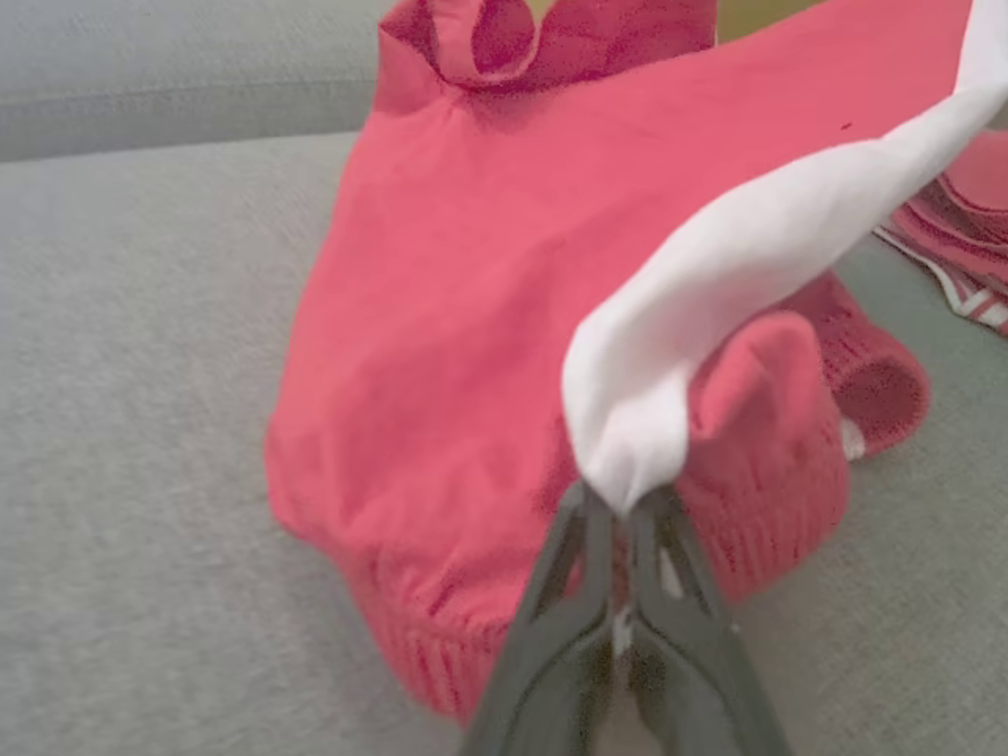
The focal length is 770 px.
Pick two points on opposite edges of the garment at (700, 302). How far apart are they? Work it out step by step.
Physical span ≈ 17.1 cm
Endpoints: (336, 204), (912, 359)
Span in the image = √((912 − 336)² + (359 − 204)²) = 596 px
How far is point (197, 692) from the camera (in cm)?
13.6
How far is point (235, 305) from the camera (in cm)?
21.6
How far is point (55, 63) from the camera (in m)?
0.407
